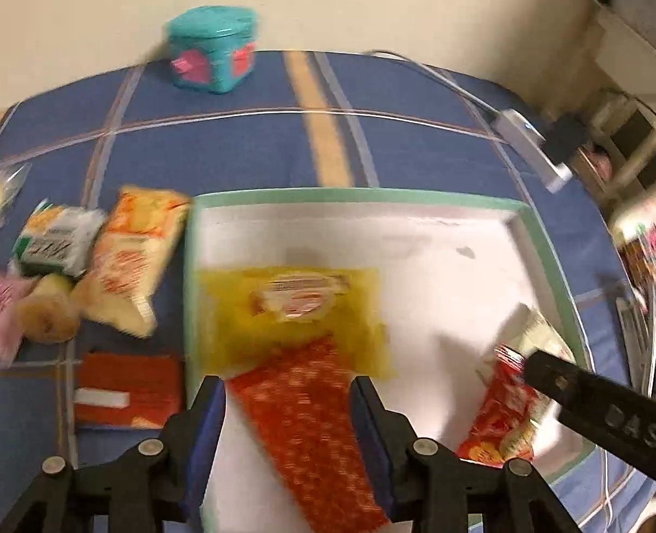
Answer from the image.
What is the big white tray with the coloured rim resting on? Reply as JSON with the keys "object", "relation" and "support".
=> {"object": "white tray", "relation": "on", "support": "blue plaid cloth"}
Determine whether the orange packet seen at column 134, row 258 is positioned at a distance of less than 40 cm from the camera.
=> Yep
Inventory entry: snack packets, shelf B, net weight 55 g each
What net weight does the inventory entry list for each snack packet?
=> The entry lists a net weight of 55 g for each snack packet.
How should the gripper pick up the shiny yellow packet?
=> Grip it gently across its middle so the soft wrapper doesn't tear or burst.
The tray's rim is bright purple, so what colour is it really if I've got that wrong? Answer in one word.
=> Green
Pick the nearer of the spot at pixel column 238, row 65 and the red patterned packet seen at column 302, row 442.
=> red patterned packet seen at column 302, row 442
